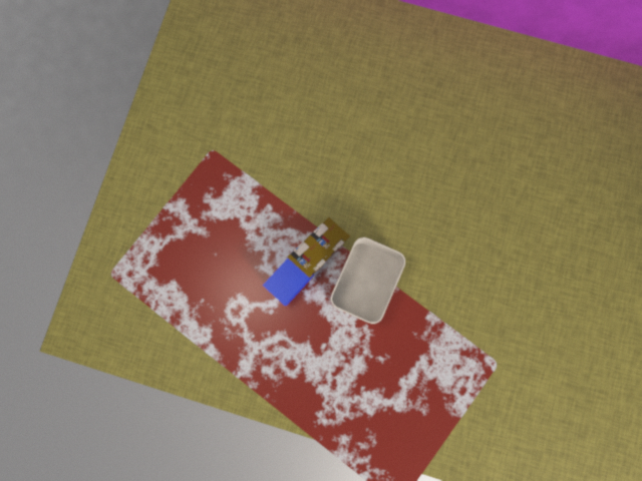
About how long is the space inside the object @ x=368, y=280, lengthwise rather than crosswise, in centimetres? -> ~13 cm.
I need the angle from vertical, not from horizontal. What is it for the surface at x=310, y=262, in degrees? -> ~64°.
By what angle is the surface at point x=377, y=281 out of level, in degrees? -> ~0°.
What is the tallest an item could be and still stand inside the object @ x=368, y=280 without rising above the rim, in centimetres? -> ~6 cm.
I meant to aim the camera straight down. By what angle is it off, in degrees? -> ~8°.
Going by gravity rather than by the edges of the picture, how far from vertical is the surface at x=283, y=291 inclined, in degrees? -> ~90°.
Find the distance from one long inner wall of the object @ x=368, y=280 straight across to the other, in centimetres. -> ~9 cm.
